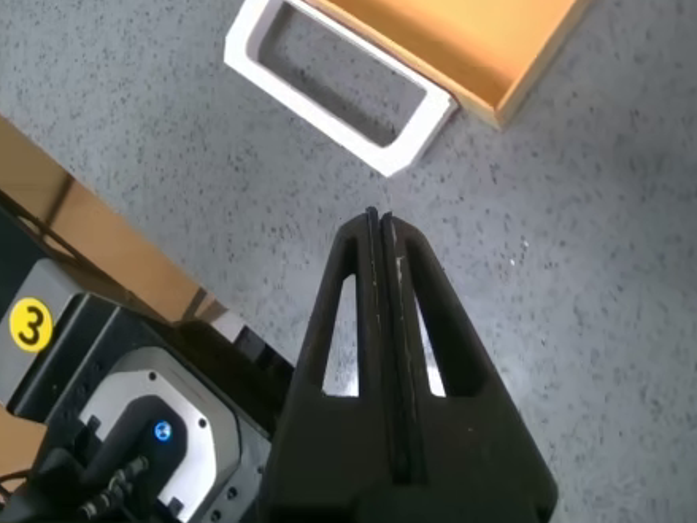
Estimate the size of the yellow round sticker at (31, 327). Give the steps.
Actual size ≈ 4.9 cm
Opposite edges: (31, 298), (31, 352)
Apparent size = 352 − 298 = 54 px
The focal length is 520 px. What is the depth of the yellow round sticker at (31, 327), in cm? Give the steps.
Depth = focal length × actual size ÷ apparent size = 520 × 4.9 ÷ 54 = 47.2 cm
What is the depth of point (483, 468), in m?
0.067
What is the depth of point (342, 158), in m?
0.344
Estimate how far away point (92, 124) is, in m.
0.412
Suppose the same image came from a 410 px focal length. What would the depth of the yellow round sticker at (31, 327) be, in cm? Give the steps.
Depth = focal length × actual size ÷ apparent size = 410 × 4.9 ÷ 54 = 37.2 cm
